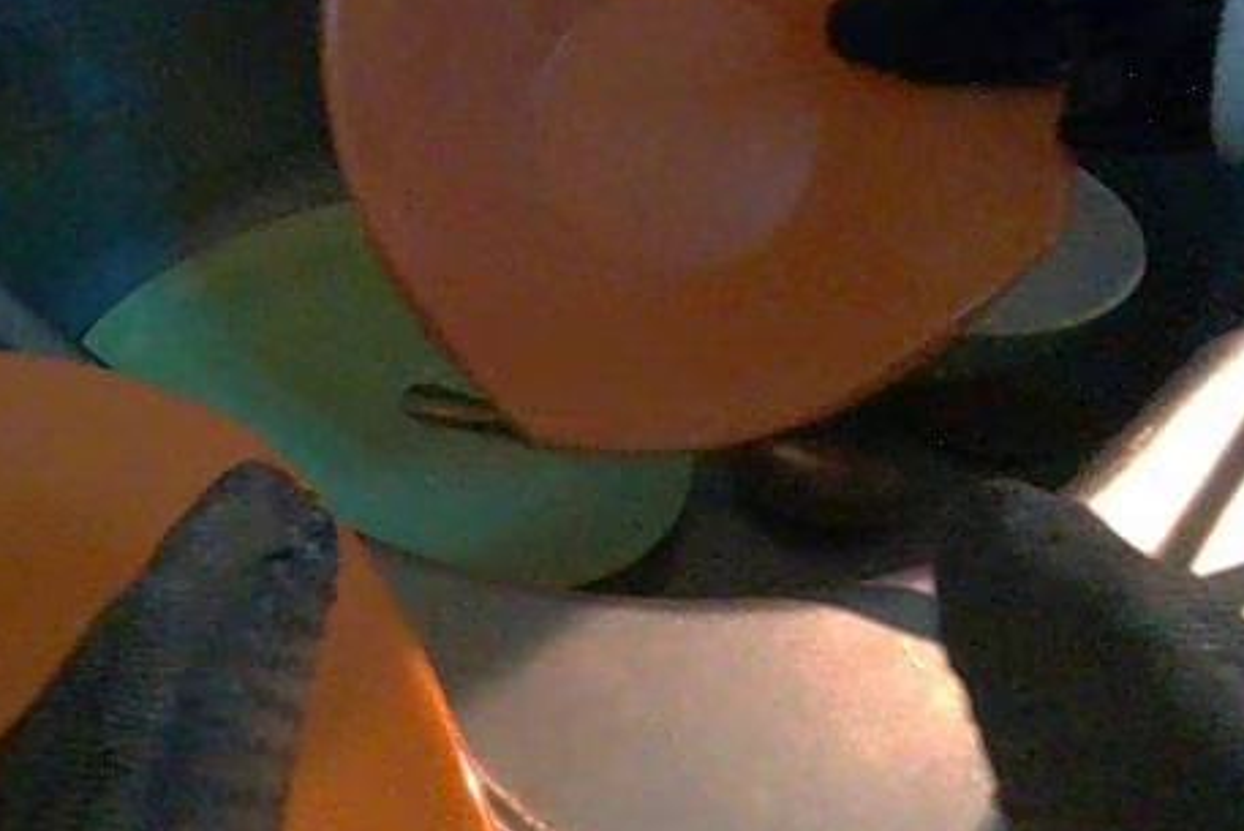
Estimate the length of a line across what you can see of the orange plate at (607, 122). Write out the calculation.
True size ≈ 19.0 cm
Opposite edges: (336, 122), (1054, 122)
Size in the image = 1054 - 336 = 718 px
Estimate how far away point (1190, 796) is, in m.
0.066
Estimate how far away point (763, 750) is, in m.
0.155
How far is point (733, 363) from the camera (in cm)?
31.0
